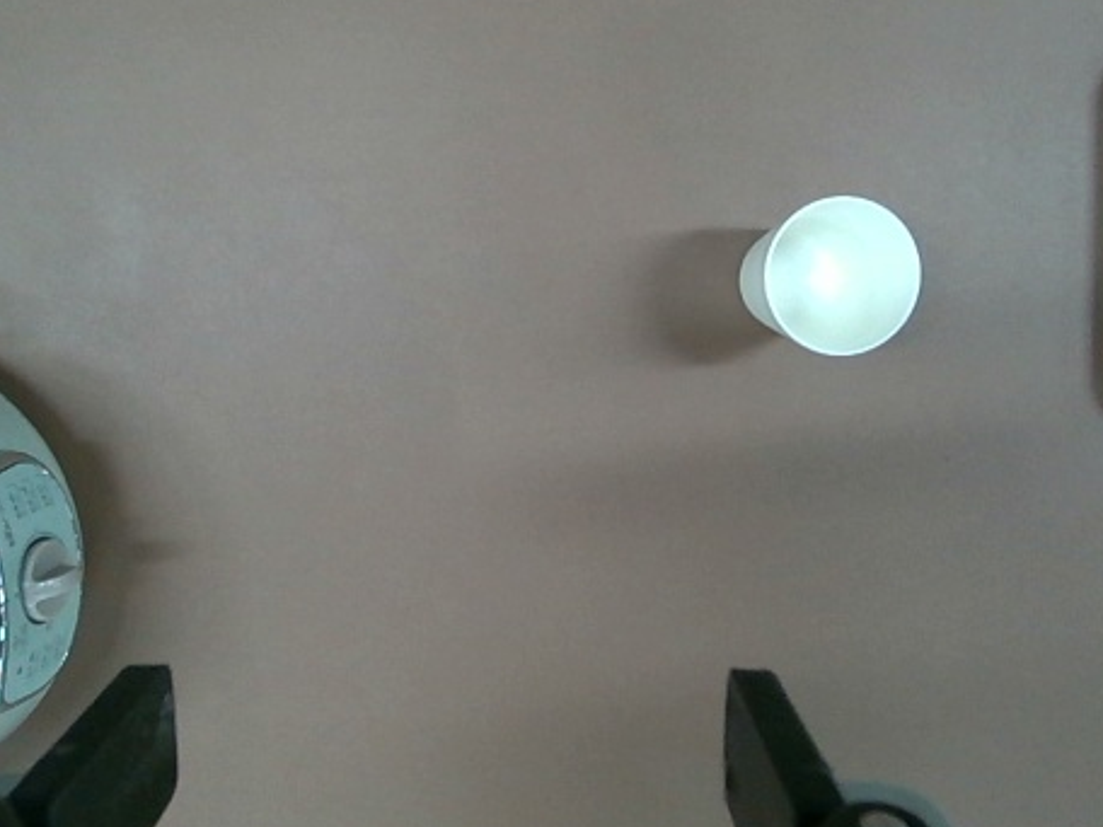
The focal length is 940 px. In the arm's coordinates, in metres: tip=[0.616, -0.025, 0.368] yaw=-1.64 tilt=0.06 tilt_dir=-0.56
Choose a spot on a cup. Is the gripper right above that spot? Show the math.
Cup: pixel (833, 274)
Going straight down, the gripper lands at: (473, 452)
Offset right in the picture ≈ 0.201 m
Offset up in the picture ≈ 0.097 m
Picture right, in the arm's axes = (cos(yaw), sin(yaw)) = (cos(-1.64), sin(-1.64)) = (-0.069, -0.998)
Picture up, in the arm's axes = (-sin(yaw), cos(yaw)) = (0.998, -0.069)
Move = offset right * picture right + offset up * picture up = 0.201 * (-0.069, -0.998) + 0.097 * (0.998, -0.069) = (0.083, -0.207) m
New position = tip + move = (0.616, -0.025) + (0.083, -0.207) = (0.699, -0.232) m
Length of the move = sqrt(0.083^2 + (-0.207)^2) = 0.223 m
Lined up (within 0.02 m)? 0.223 >= 0.02, so no
